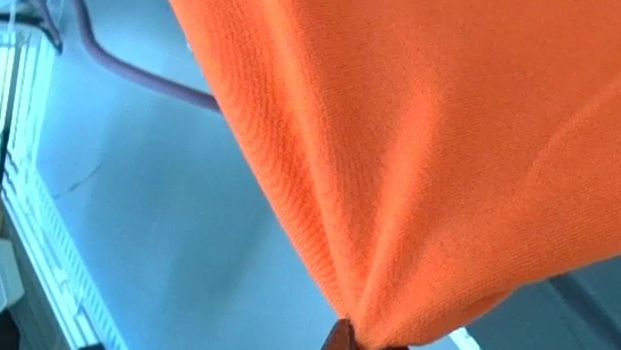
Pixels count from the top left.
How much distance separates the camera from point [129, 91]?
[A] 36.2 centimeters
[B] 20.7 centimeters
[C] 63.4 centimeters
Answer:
[C]
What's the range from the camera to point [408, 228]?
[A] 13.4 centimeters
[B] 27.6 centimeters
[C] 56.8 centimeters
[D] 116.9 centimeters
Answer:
[A]
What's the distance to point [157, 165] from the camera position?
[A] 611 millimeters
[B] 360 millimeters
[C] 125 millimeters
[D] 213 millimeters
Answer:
[A]
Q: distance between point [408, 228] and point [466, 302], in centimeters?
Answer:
1.7 centimeters
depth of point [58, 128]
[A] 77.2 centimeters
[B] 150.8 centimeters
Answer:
[A]
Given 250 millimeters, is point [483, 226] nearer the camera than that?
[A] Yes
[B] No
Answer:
[A]
